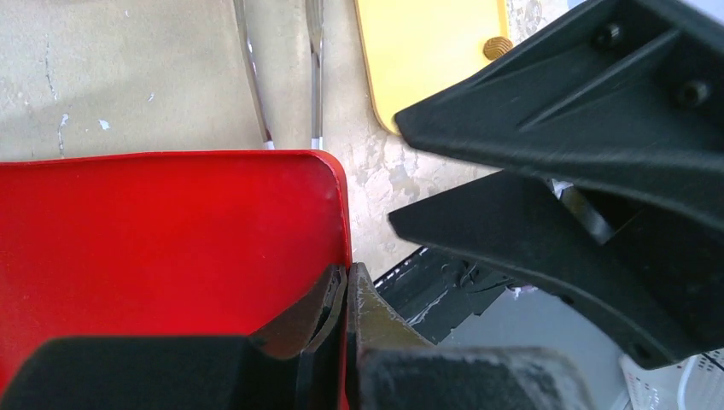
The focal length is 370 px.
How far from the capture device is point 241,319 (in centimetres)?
16.9

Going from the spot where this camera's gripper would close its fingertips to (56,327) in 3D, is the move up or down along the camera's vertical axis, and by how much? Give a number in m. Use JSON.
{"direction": "down", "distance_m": 0.038}

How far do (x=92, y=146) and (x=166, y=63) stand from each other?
0.263 feet

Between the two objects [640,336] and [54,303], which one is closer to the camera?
[640,336]

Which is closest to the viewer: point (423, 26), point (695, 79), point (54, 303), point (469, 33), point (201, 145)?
point (695, 79)

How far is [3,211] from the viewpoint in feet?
0.606

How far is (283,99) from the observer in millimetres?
326

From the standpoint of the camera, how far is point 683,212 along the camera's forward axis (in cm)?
9.6

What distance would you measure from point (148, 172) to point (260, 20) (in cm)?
20.6

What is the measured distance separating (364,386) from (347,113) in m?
0.347

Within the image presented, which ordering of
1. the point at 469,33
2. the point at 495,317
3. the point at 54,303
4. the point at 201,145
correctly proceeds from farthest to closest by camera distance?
the point at 495,317, the point at 469,33, the point at 201,145, the point at 54,303

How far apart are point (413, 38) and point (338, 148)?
0.153 metres

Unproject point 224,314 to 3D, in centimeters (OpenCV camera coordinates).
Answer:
(-6.6, 4.9, 17.0)

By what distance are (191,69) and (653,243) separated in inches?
12.26

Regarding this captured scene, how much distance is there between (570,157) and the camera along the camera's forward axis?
9.6cm

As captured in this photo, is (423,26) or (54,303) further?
(423,26)

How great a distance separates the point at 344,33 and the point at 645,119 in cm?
30.7

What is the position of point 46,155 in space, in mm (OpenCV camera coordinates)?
(-214, -35, 241)

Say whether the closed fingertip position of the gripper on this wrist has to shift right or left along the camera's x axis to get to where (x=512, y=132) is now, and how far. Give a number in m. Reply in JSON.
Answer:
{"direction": "right", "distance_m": 0.049}

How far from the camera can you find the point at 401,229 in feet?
0.520

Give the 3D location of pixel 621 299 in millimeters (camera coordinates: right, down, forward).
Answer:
(100, 36, 143)

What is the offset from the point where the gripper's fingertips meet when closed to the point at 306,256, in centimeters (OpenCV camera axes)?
(-1.8, -0.5, 0.7)

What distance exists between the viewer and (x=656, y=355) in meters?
0.138

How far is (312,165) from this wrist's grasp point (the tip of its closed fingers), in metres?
0.044

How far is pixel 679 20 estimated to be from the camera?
98 mm

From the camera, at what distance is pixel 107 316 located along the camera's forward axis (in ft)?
0.603

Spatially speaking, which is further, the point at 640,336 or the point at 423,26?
the point at 423,26
